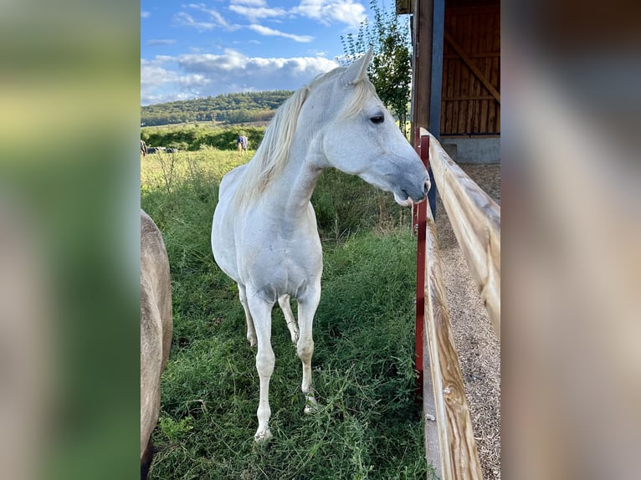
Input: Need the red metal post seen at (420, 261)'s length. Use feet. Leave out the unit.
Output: 4.9
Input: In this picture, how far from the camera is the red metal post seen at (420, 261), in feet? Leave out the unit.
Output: 9.4
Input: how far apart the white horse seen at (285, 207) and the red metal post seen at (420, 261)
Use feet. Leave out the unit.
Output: 2.9
